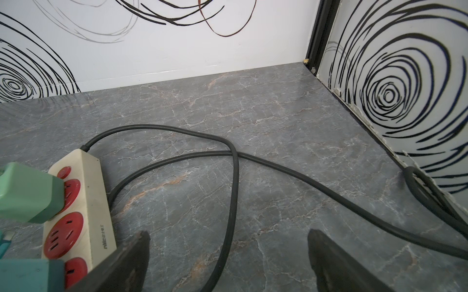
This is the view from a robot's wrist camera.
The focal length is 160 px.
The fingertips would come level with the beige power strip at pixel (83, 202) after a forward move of 0.060 m.
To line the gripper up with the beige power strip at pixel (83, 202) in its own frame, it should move 0.149 m left and 0.035 m down.
